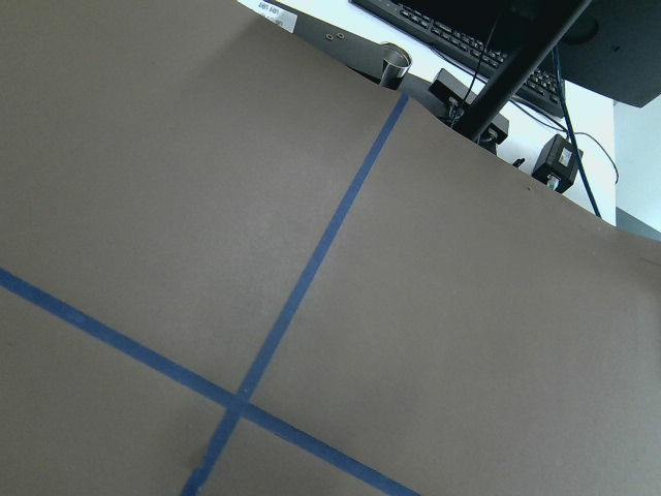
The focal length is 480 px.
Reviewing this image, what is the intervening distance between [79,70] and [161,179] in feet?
0.44

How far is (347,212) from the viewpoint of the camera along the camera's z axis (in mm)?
446

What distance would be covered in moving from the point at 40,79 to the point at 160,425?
0.31 meters

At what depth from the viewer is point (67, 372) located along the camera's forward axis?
0.973 feet

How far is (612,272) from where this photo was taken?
54.2 centimetres

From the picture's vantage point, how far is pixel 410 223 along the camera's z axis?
468 millimetres

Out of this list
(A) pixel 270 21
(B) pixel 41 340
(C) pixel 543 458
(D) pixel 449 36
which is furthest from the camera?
(D) pixel 449 36

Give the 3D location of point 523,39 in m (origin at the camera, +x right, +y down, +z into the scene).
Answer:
(0.221, -0.239, 0.552)

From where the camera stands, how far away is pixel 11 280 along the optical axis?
1.023 feet

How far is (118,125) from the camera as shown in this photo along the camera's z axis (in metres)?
0.41

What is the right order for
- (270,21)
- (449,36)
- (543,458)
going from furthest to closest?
(449,36) → (270,21) → (543,458)

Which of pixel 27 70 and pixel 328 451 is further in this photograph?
pixel 27 70

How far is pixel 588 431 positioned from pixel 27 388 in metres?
0.43

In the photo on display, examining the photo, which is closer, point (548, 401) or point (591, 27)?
point (548, 401)

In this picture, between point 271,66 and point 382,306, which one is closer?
point 382,306

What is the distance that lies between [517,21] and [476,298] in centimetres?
38.3

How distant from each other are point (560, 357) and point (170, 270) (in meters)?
0.36

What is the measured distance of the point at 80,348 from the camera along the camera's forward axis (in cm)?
30.6

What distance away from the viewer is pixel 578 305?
0.49 metres

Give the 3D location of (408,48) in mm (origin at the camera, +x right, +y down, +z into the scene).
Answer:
(132, -341, 822)

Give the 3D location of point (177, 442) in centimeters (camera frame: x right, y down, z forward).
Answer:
(-9.6, 12.3, 29.8)

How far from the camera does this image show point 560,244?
0.53 metres

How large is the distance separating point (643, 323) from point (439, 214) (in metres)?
0.26
